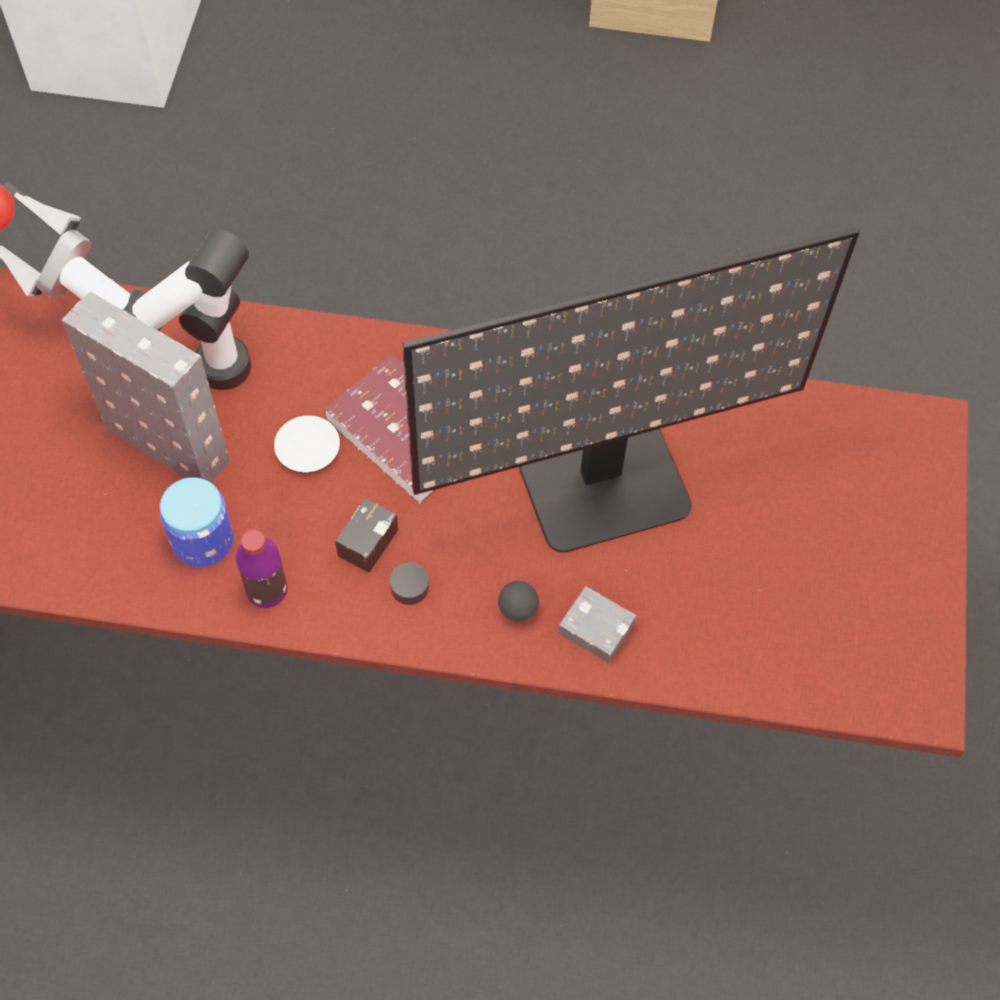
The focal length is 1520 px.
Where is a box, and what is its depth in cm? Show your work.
Position in the image: (597, 624)
Endpoints: (570, 608), (623, 640)
Apparent span = √((623 - 570)² + (640 - 608)²) = 62 px
Physical span ≈ 8.5 cm
Distance from the camera = focal length · physical span / apparent span = 1520 · 8.5 / 62 = 208.4 cm
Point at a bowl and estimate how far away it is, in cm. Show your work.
Position in the image: (306, 443)
Endpoints: (275, 443), (338, 443)
Apparent span = 338 - 275 = 63 px
Physical span ≈ 9.2 cm
Distance from the camera = focal length · physical span / apparent span = 1520 · 9.2 / 63 = 222.0 cm
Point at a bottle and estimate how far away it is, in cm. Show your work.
Position in the image: (261, 570)
Endpoints: (240, 574), (281, 563)
Apparent span = √((281 - 240)² + (574 - 563)²) = 42 px
Physical span ≈ 5.7 cm
Distance from the camera = focal length · physical span / apparent span = 1520 · 5.7 / 42 = 206.3 cm
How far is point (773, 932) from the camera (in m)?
2.66
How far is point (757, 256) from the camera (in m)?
1.80
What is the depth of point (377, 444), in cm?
220.1
